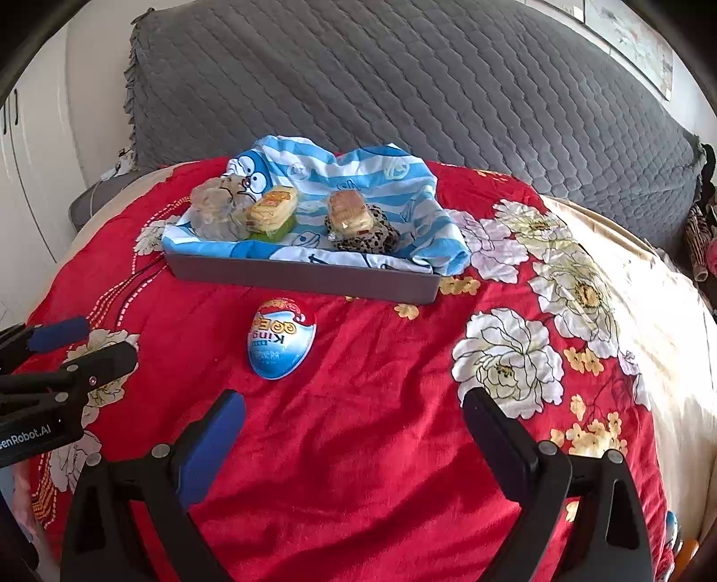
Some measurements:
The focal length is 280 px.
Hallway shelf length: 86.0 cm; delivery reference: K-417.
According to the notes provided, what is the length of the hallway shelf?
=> 86.0 cm
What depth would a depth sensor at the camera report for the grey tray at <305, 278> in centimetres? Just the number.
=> 24.9
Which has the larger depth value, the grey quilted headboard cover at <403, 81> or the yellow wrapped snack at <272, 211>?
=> grey quilted headboard cover
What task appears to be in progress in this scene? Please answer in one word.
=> Manipulation
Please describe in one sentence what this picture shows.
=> Black robotic grippers are positioned over a bed with a red floral cover, on which lie an egg-shaped package and a box lined with blue-and-white striped cloth that holds several small items.
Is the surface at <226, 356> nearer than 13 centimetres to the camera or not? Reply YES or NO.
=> NO
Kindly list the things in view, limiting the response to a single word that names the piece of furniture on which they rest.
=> Bed
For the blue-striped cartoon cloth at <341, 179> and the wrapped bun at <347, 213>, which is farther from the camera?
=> blue-striped cartoon cloth
